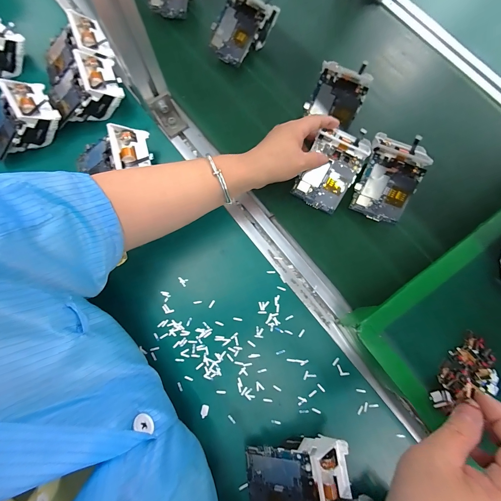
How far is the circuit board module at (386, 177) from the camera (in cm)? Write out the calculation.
Edges: (417, 135), (383, 221)
Physical size ≈ 13.0 cm
Size in pixels = √((417 − 383)² + (221 − 135)²) = 92 px
Focal length ≈ 260 px
Depth = focal length × physical size ÷ size in pixels = 260 × 13.0 ÷ 92 = 36.7 cm
